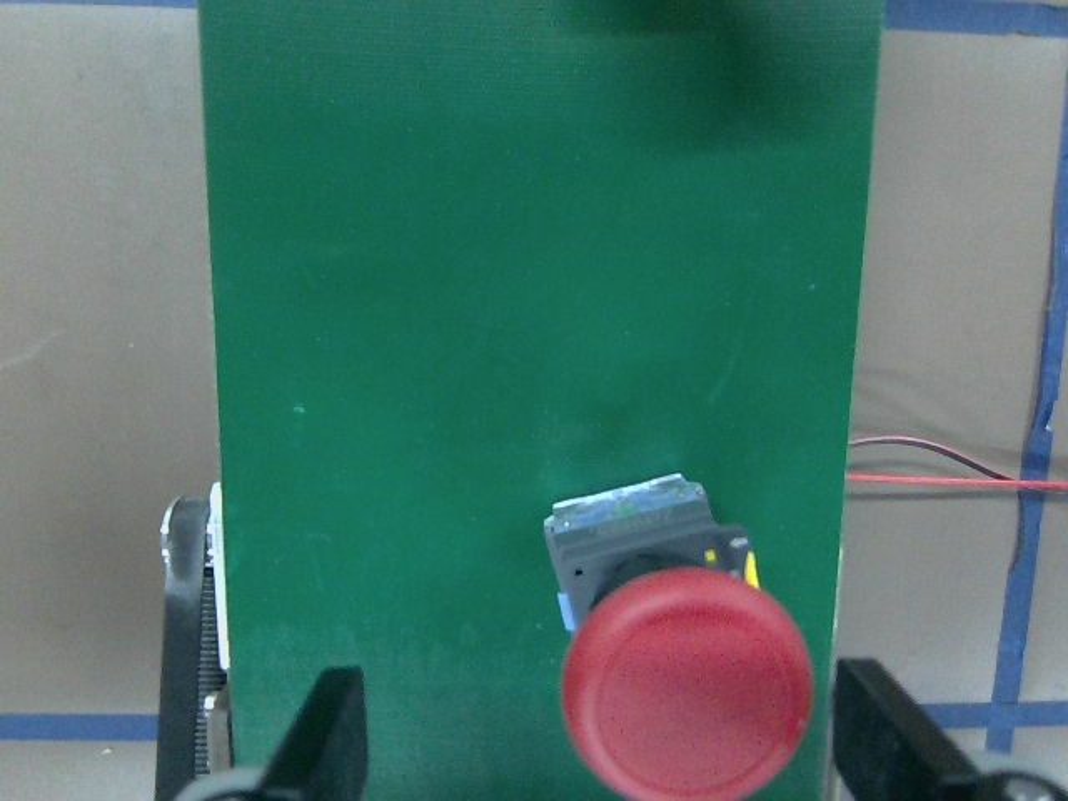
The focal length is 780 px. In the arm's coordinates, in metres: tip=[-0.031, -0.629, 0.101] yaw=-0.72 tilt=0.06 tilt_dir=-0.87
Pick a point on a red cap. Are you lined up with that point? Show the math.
Red cap: pixel (685, 685)
Spot straight below the gripper: (594, 679)
Offset right in the image ≈ 0.013 m
Offset up in the image ≈ 0.010 m
Image right, in the arm's axes = (cos(yaw), sin(yaw)) = (cos(-0.72), sin(-0.72)) = (0.752, -0.659)
Image up, in the arm's axes = (-sin(yaw), cos(yaw)) = (0.659, 0.752)
Move = offset right × image right + offset up × image up = 0.013 × (0.752, -0.659) + 0.010 × (0.659, 0.752) = (0.016, -0.001) m
New position = tip + move = (-0.031, -0.629) + (0.016, -0.001) = (-0.015, -0.630) m
Distance to move = √(0.016² + (-0.001)²) = 0.016 m
Lined up (within 0.02 m)? 0.016 < 0.02, so yes
